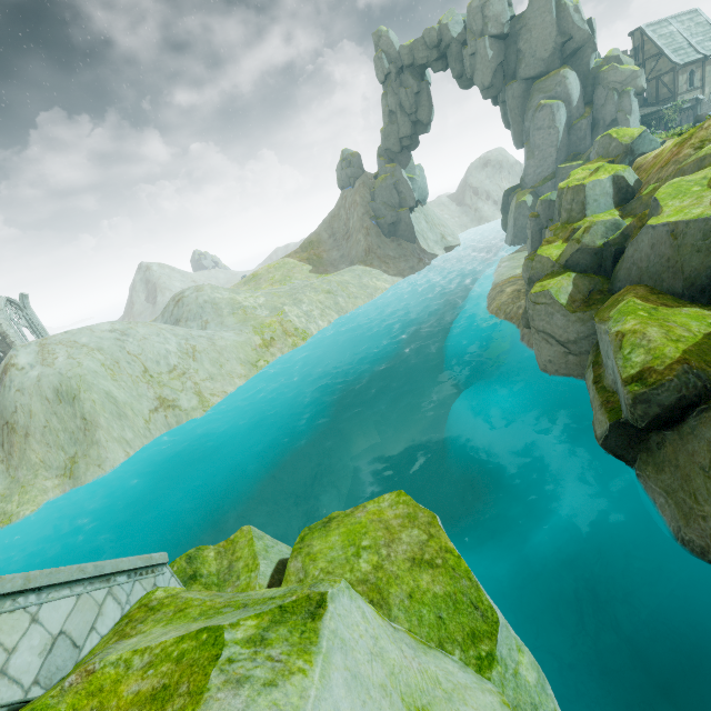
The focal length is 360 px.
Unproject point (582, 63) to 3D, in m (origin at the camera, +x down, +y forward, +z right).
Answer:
(-32.97, 40.19, 25.68)

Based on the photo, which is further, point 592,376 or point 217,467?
point 217,467

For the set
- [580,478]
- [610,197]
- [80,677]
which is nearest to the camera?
[80,677]

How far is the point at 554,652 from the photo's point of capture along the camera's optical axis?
31.3ft

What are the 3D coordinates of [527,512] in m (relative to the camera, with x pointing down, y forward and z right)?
(6.42, 14.52, 7.01)

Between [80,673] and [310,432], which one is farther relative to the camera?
[310,432]

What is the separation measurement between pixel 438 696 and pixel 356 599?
130cm

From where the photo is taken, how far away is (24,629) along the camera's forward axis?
3.62 metres

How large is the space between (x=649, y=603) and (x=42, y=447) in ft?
101

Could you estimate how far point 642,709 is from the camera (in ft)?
28.1

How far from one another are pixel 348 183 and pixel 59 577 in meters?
61.2

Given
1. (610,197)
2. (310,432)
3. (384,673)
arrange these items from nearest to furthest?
1. (384,673)
2. (610,197)
3. (310,432)

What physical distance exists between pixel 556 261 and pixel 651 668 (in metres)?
15.1

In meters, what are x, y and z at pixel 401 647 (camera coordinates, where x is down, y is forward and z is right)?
(3.65, 4.45, 0.58)

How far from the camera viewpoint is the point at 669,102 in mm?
44250

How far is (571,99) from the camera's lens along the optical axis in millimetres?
39938

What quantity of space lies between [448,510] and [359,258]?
40.6 meters

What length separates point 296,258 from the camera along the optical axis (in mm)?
55531

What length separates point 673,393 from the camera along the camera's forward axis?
8625mm

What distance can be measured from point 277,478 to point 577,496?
1847cm

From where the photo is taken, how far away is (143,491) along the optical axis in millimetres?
23000

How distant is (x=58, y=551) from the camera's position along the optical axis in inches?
776

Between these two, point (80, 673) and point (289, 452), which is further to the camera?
point (289, 452)
